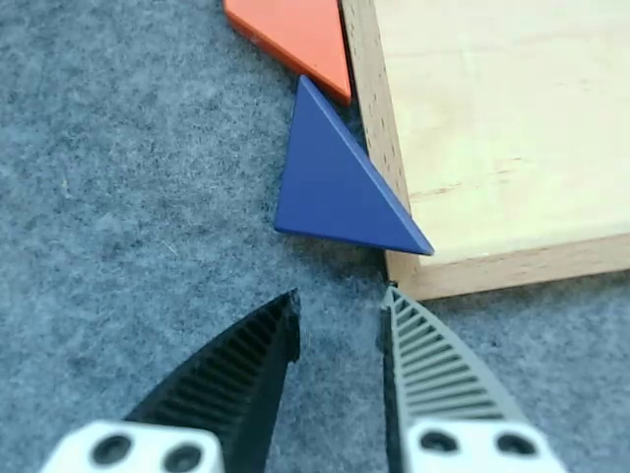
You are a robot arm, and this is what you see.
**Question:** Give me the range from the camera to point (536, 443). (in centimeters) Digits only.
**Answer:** 7.1

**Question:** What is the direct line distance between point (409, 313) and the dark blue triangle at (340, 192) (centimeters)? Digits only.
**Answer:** 3.7

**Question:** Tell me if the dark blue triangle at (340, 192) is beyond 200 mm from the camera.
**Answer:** Nope.

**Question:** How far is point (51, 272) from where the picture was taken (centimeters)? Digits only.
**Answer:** 14.4

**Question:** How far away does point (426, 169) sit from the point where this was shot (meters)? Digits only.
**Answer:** 0.134

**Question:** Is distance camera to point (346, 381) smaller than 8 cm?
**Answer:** Nope.

